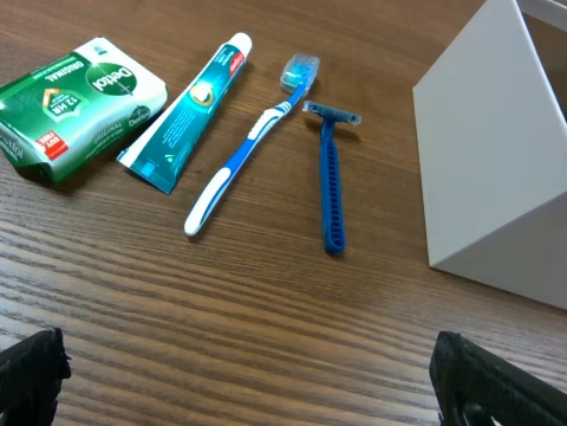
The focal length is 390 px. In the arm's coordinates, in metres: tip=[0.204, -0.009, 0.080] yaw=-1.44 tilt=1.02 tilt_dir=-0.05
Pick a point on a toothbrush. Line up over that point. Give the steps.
Toothbrush: at (300, 71)
Where the gripper would land: (188, 392)
Error right in the picture ≈ 0.064 m
Error up in the picture ≈ 0.229 m
Picture right, in the arm's axes = (cos(yaw), sin(yaw)) = (cos(-1.44), sin(-1.44)) = (0.130, -0.991)
Picture up, in the arm's axes = (-sin(yaw), cos(yaw)) = (0.991, 0.130)
Move = error right · picture right + error up · picture up = 0.064 · (0.130, -0.991) + 0.229 · (0.991, 0.130) = (0.235, -0.034) m
Target = tip + move = (0.204, -0.009) + (0.235, -0.034) = (0.439, -0.043) m
Distance to move = √(0.235² + (-0.034)²) = 0.237 m
Lined up before moving (within 0.02 m)? 0.237 ≥ 0.02, so no
